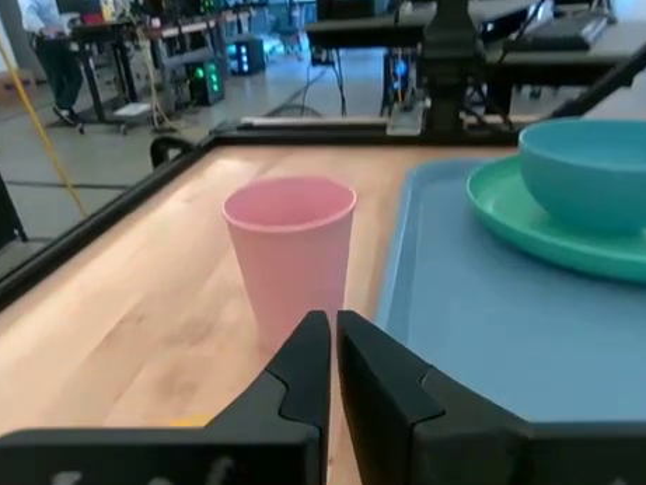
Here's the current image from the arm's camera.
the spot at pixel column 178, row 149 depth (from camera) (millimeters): 716
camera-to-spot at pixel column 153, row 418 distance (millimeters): 273
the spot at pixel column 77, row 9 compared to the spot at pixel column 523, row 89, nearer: spot at pixel column 523, row 89
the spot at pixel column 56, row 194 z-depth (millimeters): 3000
